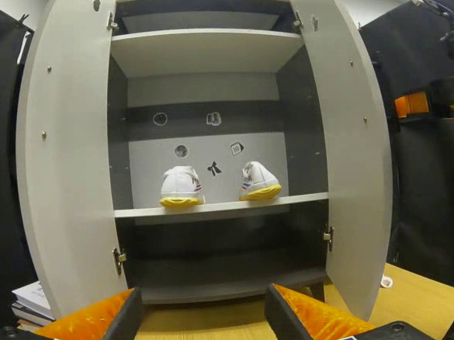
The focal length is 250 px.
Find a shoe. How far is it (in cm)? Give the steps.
Pixel: (181, 181)
Opposite edges: (161, 187), (200, 187)
Span in the image = 200 − 161 = 39 px
Real span ≈ 7.1 cm
Depth = focal length × real span ÷ span in the image = 250 × 7.1 ÷ 39 = 45.5 cm
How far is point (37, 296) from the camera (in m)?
0.489
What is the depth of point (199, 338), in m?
0.485
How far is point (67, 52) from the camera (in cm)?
28.8
